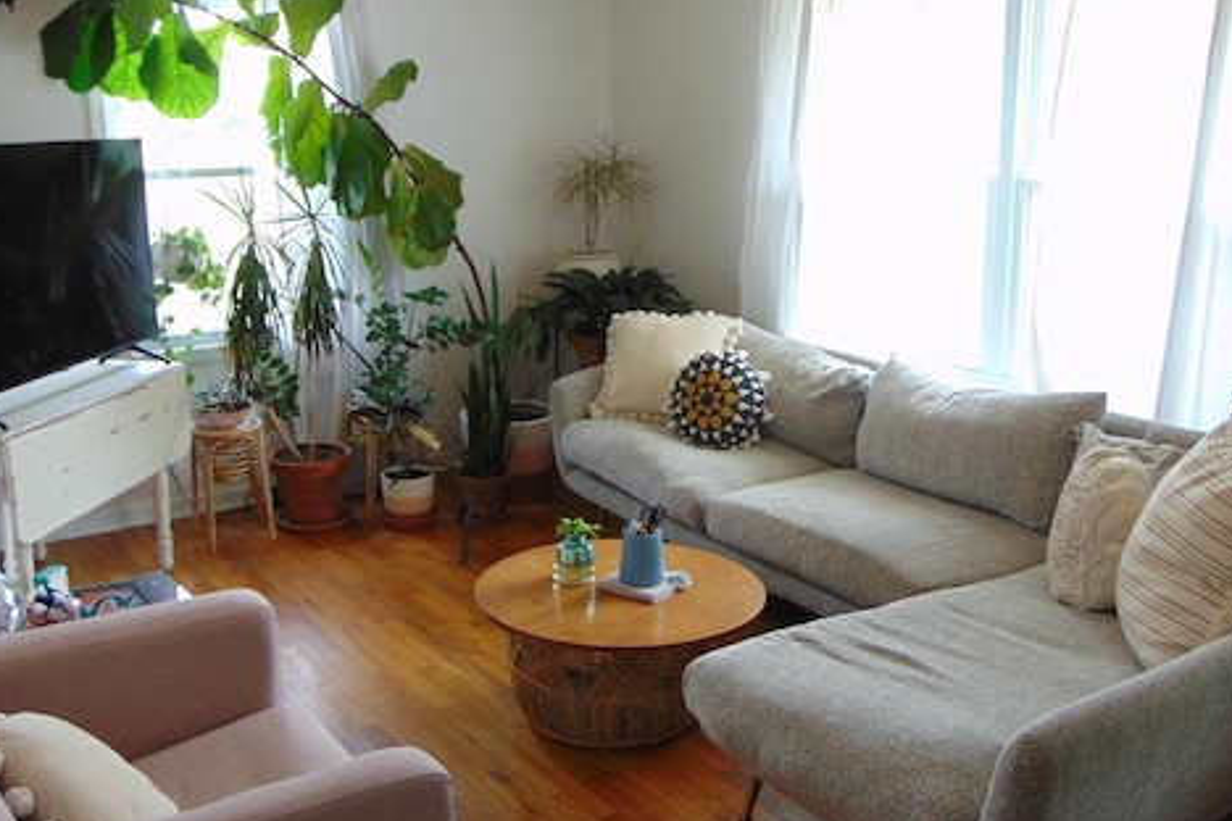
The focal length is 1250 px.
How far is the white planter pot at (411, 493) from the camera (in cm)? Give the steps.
Opposite edges: (408, 466), (408, 529)
Actual span ≈ 25.0 cm
Apparent span = 529 - 466 = 63 px
Depth = focal length * actual span / apparent span = 1250 * 25.0 / 63 = 496.0 cm
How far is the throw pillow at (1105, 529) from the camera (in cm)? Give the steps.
Opposite edges: (1119, 448), (1070, 608)
Actual span ≈ 39.5 cm
Apparent span = sqrt((1119 - 1070)^2 + (608 - 448)^2) = 167 px
Depth = focal length * actual span / apparent span = 1250 * 39.5 / 167 = 295.7 cm
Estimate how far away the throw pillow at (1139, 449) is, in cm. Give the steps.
Opposite edges: (1075, 434), (1179, 459)
Actual span ≈ 26.6 cm
Apparent span = sqrt((1179 - 1075)^2 + (459 - 434)^2) = 107 px
Depth = focal length * actual span / apparent span = 1250 * 26.6 / 107 = 310.7 cm
